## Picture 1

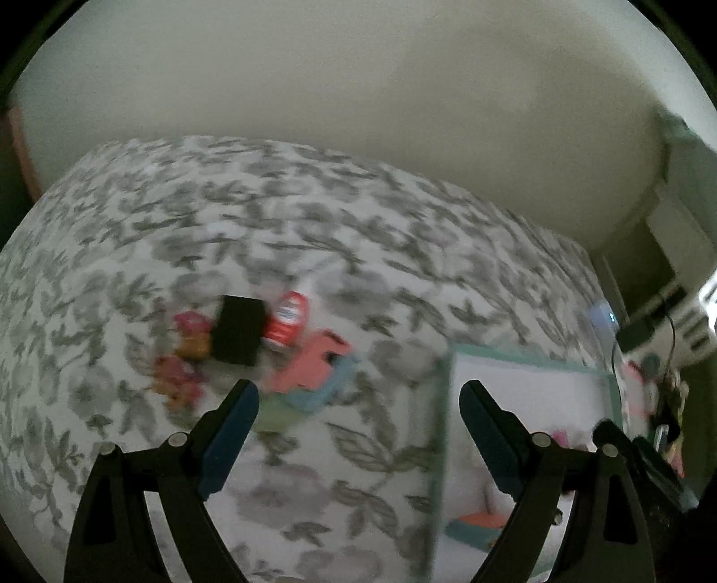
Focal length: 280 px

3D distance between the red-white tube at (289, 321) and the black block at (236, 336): 4.6 centimetres
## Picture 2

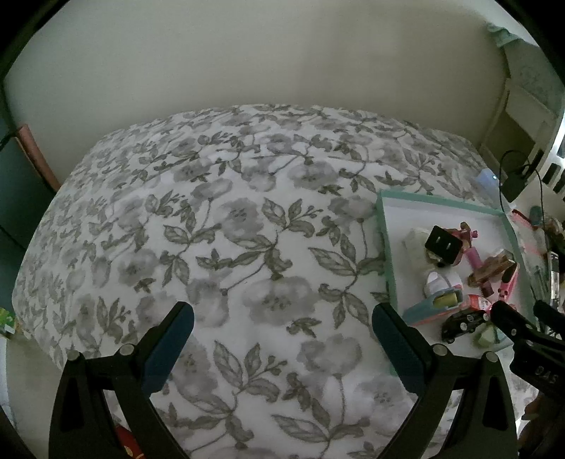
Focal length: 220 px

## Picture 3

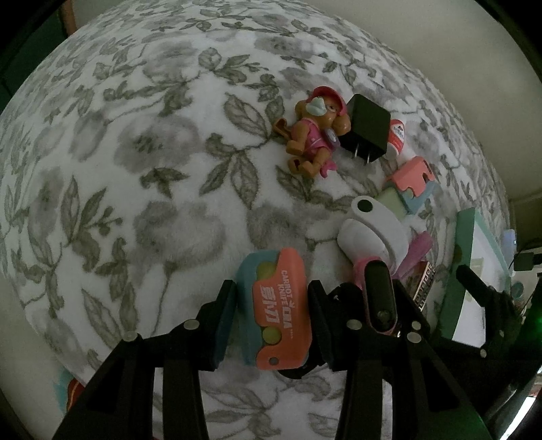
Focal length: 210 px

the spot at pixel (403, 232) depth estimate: 11.2 centimetres
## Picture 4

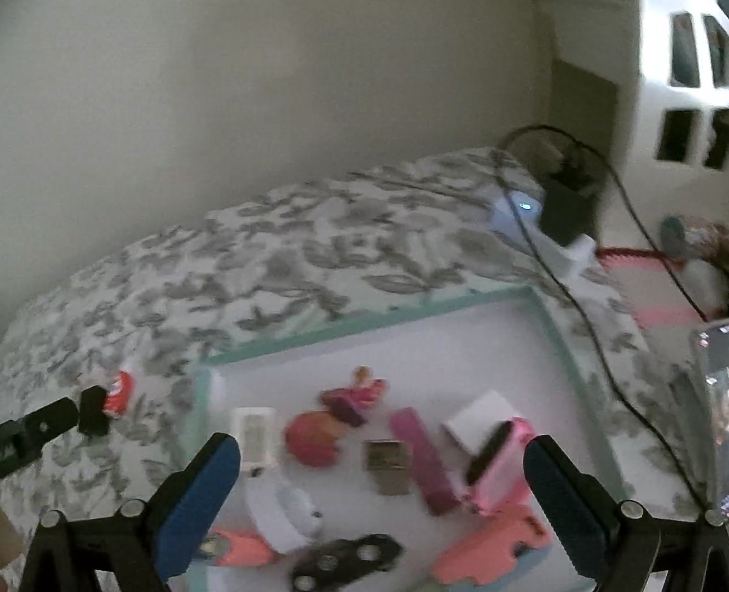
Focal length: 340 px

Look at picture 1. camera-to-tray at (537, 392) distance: 24.8 centimetres
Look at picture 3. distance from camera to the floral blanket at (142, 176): 12.7 centimetres
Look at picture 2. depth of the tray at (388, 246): 22.4 centimetres
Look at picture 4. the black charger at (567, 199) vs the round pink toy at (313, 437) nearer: the round pink toy
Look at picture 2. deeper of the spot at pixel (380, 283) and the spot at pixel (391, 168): the spot at pixel (391, 168)
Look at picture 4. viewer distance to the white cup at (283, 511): 17.2 centimetres
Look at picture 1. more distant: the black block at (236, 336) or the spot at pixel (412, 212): the spot at pixel (412, 212)
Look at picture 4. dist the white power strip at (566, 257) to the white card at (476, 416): 18.5 centimetres
